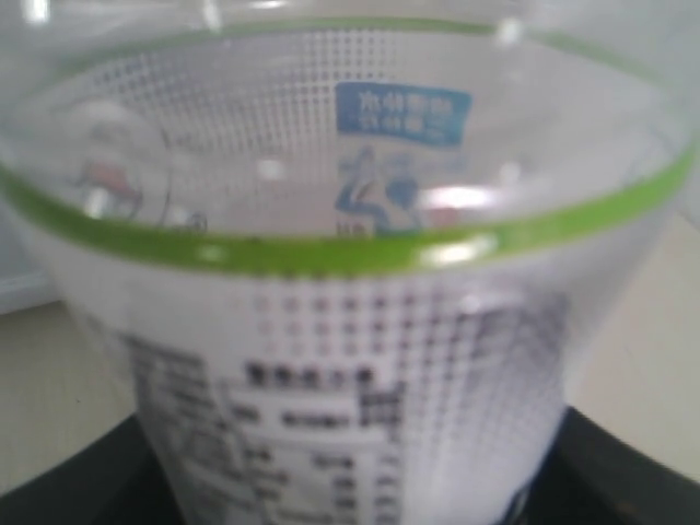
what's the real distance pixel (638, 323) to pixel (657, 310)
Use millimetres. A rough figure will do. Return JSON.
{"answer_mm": 18}
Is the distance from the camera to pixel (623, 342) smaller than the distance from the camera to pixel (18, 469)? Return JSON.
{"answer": false}
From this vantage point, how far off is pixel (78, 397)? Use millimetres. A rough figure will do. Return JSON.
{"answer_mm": 173}
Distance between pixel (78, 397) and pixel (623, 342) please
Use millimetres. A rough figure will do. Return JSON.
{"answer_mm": 224}
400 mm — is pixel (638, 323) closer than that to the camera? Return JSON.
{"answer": true}
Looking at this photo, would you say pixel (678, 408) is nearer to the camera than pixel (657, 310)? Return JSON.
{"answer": true}
